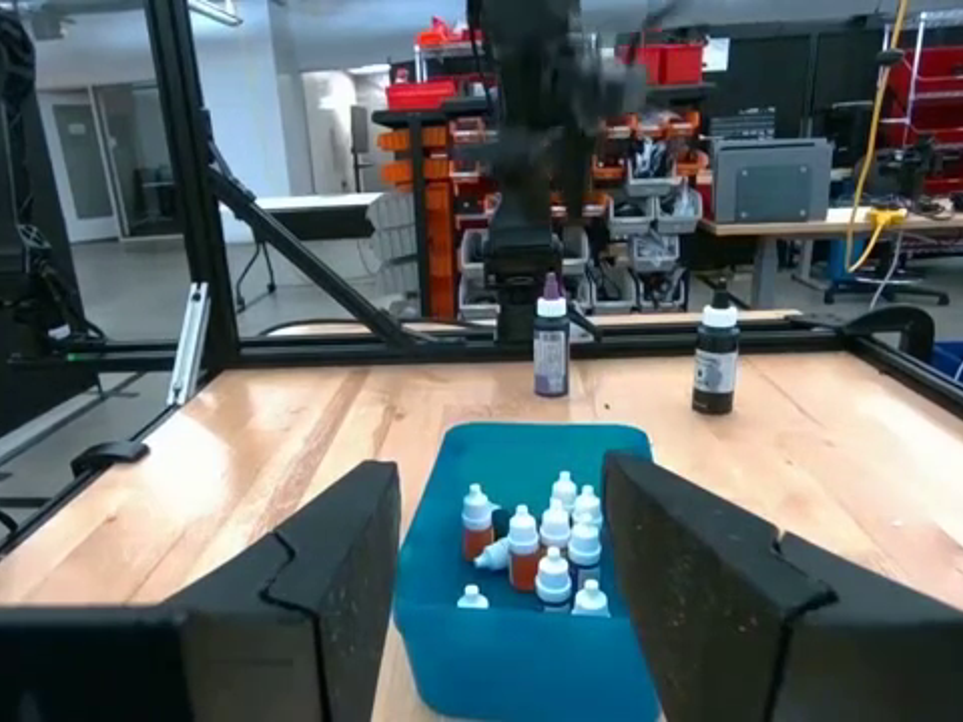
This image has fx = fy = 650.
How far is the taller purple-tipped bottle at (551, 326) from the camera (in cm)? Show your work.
Physical size: about 12.7 cm
Edges: (551, 273), (551, 396)
Size in pixels = 396 - 273 = 123 px
Depth = focal length * physical size / size in pixels = 650 * 12.7 / 123 = 67.1 cm
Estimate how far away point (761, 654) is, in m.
0.06
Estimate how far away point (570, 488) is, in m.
0.41
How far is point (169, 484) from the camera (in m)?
0.54
